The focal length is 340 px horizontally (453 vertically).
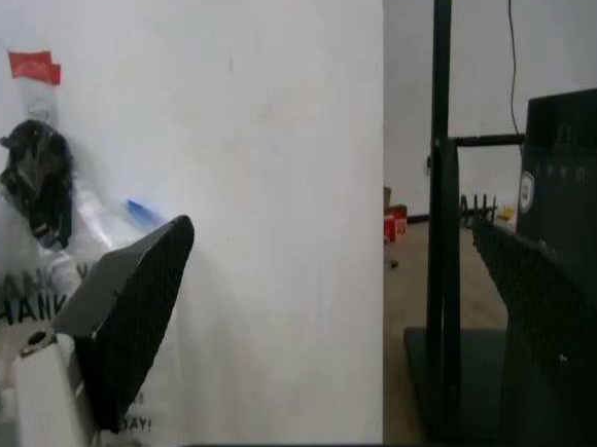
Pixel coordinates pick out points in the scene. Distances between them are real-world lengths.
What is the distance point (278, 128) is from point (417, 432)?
0.736 m

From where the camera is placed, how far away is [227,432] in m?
0.563

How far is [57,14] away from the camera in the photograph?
0.441m

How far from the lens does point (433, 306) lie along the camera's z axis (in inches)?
40.61

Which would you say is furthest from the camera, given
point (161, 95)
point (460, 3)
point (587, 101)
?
point (460, 3)

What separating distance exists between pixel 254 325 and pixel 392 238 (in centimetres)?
217.1

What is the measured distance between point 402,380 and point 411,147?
195.0cm

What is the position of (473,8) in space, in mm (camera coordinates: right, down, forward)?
(1303, -1197, 2462)

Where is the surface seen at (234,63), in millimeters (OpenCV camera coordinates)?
(-96, -180, 498)

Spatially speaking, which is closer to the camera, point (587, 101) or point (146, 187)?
point (587, 101)

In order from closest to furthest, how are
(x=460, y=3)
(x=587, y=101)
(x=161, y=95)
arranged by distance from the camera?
1. (x=587, y=101)
2. (x=161, y=95)
3. (x=460, y=3)

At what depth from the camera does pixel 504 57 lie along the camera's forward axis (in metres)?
2.550

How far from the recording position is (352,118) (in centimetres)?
54.8

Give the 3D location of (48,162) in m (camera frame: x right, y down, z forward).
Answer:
(-0.320, -0.058, 0.422)

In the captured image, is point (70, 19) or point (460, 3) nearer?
point (70, 19)

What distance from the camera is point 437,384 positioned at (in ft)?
3.176

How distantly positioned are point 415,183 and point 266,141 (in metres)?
2.483

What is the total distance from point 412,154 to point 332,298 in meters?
2.404

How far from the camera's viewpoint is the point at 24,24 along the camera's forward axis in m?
0.435

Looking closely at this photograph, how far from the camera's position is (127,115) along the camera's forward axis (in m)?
0.475

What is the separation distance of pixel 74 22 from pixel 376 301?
0.560m

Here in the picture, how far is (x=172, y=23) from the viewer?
0.473m

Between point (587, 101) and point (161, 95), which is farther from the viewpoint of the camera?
point (161, 95)
